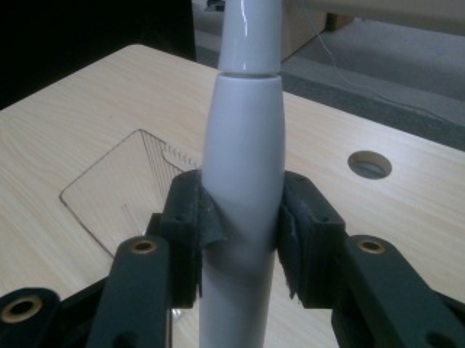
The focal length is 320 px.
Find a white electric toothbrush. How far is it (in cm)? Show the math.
Position in the image: (243, 167)
Opposite edges: (202, 173), (283, 174)
Span in pixels = sqrt((283 - 202)^2 + (174 - 173)^2) = 81 px
Physical span ≈ 2.3 cm
Distance = focal length * physical span / span in pixels = 320 * 2.3 / 81 = 9.1 cm
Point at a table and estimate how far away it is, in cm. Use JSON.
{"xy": [10, 167], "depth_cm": 44.1}
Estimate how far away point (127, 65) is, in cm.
61.5
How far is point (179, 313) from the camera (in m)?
0.280
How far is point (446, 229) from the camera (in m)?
0.316
